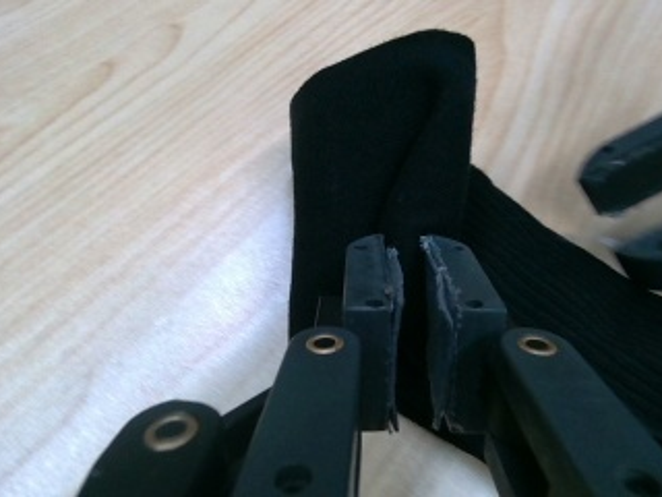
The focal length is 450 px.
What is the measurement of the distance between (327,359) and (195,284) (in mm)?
79

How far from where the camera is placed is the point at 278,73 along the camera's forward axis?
0.598 ft

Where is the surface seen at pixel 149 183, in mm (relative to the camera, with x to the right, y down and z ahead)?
(-60, -22, 152)

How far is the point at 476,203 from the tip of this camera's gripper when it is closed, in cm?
4.7

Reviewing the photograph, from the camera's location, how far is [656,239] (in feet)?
0.352

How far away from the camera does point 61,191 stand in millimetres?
149

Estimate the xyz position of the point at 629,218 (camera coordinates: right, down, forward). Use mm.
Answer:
(108, -11, 155)

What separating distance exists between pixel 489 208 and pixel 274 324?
76 millimetres

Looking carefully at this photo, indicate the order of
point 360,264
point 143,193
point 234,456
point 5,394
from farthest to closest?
point 143,193 > point 5,394 > point 360,264 > point 234,456

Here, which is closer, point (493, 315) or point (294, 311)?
point (493, 315)

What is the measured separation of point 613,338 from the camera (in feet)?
0.376

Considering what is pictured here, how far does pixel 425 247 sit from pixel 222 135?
0.098 meters

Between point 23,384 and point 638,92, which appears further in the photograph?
point 638,92

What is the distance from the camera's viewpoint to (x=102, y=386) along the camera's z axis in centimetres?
12.0

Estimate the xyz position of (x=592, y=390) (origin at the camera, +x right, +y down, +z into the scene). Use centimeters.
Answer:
(3.5, 1.9, 5.7)

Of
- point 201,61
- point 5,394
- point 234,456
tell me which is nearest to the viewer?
point 234,456

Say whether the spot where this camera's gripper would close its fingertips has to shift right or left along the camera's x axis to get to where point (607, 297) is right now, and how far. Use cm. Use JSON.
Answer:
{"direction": "right", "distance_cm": 6.1}

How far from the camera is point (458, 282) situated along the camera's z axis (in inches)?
3.17

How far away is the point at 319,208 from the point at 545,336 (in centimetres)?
5.6

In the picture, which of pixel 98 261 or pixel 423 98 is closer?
pixel 423 98

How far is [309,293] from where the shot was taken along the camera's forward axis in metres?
0.109

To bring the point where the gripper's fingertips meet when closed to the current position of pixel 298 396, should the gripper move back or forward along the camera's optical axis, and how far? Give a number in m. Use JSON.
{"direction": "back", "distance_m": 0.053}

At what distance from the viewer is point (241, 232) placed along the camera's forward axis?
0.474ft

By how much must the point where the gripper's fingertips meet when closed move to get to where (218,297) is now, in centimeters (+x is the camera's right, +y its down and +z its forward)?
(-5.0, 0.7, 2.1)

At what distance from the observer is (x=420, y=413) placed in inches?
4.17

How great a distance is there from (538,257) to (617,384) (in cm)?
3.8

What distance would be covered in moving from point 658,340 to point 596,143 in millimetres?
91
